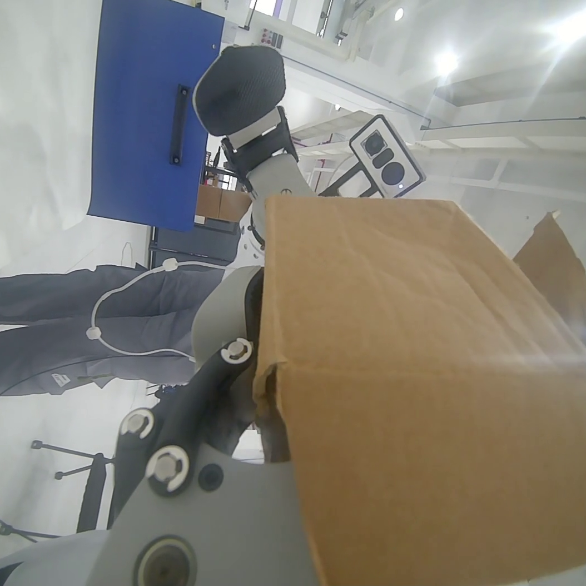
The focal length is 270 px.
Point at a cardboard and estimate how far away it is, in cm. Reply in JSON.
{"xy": [433, 394], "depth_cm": 5.7}
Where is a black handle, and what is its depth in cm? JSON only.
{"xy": [183, 92], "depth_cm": 47.4}
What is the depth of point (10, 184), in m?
0.251
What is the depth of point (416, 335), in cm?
6.6
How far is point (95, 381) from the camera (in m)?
0.806
